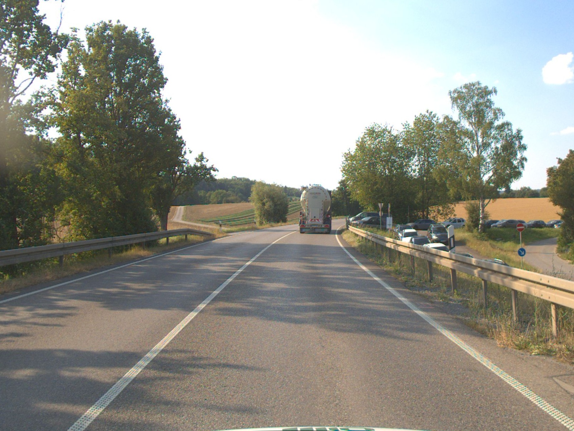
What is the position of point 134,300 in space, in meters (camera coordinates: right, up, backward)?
(-2.73, -1.45, -10.40)

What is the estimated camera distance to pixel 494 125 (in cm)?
5845

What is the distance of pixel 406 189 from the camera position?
79240mm

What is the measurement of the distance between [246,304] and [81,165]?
62.6 feet

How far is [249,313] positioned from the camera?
28.8 ft

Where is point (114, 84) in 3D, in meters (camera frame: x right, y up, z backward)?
(-7.65, 5.53, -25.88)

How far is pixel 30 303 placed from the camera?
395 inches

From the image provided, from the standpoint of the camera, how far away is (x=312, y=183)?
154 ft

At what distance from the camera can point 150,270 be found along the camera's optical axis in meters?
15.8

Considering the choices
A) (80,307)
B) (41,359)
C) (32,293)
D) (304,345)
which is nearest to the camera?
(41,359)

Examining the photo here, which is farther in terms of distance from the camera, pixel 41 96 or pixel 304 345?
pixel 41 96

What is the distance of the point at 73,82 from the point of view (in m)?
26.1

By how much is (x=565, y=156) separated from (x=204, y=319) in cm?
6141

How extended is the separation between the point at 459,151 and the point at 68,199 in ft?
151

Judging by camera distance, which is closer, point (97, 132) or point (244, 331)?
point (244, 331)

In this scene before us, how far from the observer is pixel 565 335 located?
7.10 metres

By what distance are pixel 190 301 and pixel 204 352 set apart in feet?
12.1

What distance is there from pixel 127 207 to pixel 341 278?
17510 mm

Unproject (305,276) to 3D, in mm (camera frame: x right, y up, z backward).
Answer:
(450, -1425, -14181)

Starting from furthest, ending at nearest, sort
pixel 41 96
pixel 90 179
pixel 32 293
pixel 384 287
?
pixel 41 96, pixel 90 179, pixel 384 287, pixel 32 293

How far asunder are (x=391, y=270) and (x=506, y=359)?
945 cm

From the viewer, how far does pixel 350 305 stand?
974 cm

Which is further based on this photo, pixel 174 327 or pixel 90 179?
pixel 90 179
